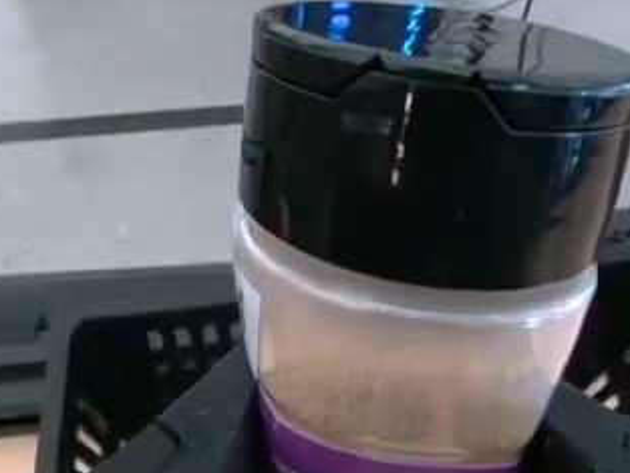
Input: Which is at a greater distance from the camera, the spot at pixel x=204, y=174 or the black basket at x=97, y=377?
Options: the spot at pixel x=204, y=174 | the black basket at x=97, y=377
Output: the spot at pixel x=204, y=174
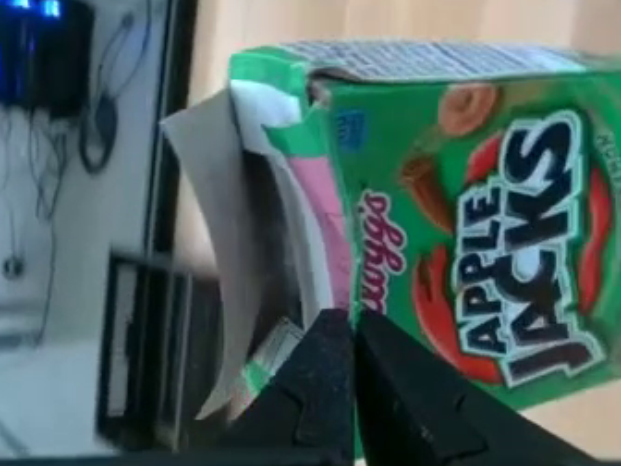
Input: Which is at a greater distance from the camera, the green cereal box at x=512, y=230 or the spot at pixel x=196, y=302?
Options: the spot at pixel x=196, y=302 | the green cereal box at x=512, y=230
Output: the spot at pixel x=196, y=302
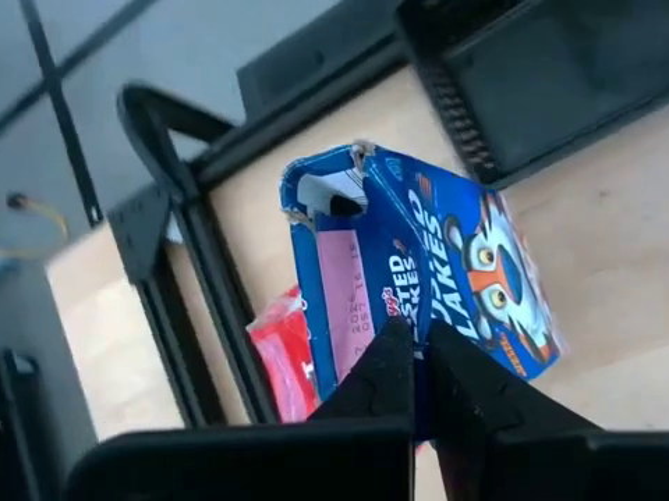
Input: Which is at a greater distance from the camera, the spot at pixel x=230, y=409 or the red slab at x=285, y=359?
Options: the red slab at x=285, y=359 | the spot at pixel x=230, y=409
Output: the spot at pixel x=230, y=409
